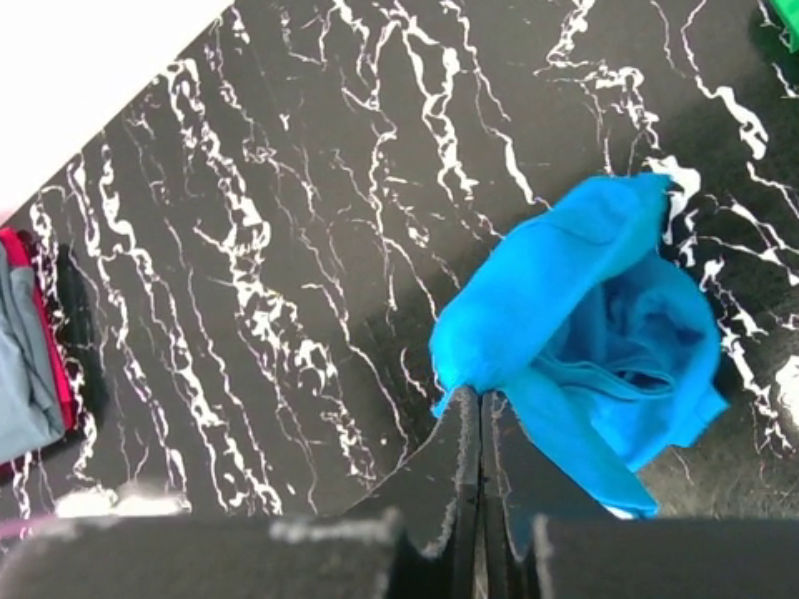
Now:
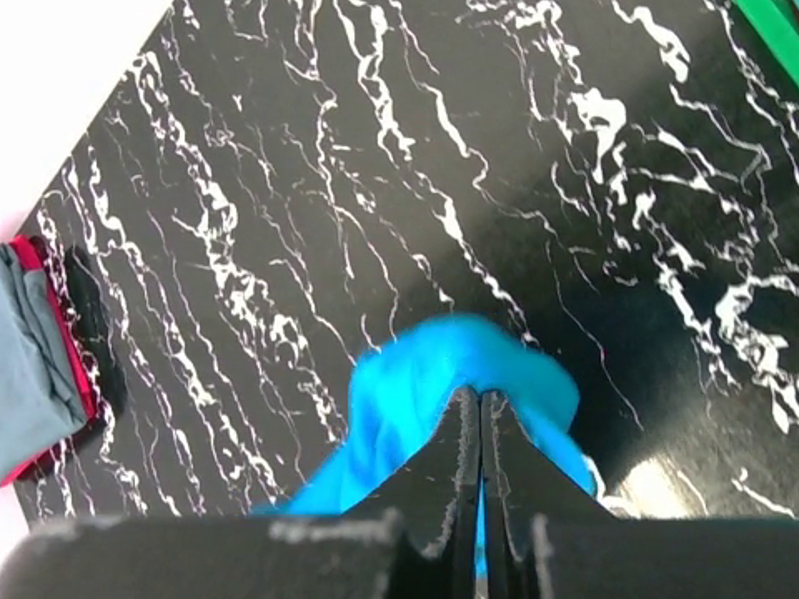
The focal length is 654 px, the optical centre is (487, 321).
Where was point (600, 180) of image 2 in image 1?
[669, 242]
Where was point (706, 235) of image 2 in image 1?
[771, 305]
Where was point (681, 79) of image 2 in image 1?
[758, 157]
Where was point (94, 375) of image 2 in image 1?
[77, 384]
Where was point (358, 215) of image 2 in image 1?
[408, 248]
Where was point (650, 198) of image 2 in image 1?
[718, 264]
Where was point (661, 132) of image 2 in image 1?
[735, 204]
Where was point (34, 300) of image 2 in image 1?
[19, 299]
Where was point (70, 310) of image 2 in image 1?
[57, 313]
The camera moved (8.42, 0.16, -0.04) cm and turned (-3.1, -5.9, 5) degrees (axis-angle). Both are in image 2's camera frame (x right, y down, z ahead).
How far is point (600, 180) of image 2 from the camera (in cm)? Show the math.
In image 1: (669, 242)
Lens distortion: small
With the camera's turn undone = (669, 242) rotated by (3.1, 5.9, -5) degrees = (736, 183)
Parallax in x = 736 − 600 = 136 px
Pixels from centre = 736 − 487 = 249 px
Depth = (focal length × move right − pixels from centre × move ahead) ÷ parallax = (654 × 8.42 − 249 × (-0.04)) ÷ 136 = (5506.68 − (-9.96)) ÷ 136 = 5516.64 ÷ 136 = 40.6 cm
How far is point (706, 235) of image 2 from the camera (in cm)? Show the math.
In image 1: (771, 305)
Lens distortion: small
With the camera's turn undone = (771, 305) rotated by (3.1, 5.9, -5) degrees = (852, 239)
Parallax in x = 852 − 706 = 146 px
Pixels from centre = 852 − 487 = 365 px
Depth = (focal length × move right − pixels from centre × move ahead) ÷ parallax = (654 × 8.42 − 365 × (-0.04)) ÷ 146 = (5506.68 − (-14.6)) ÷ 146 = 5521.28 ÷ 146 = 37.8 cm
